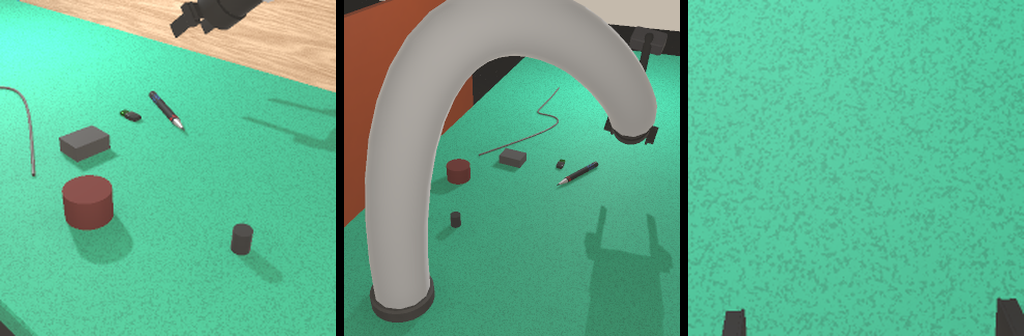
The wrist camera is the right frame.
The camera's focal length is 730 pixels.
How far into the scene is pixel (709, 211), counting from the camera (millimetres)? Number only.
311
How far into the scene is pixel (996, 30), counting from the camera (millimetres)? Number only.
341
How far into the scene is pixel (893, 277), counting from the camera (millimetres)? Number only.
293
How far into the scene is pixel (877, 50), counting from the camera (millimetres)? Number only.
341
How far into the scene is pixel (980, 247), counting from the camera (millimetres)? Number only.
296
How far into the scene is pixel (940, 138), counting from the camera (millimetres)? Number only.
318
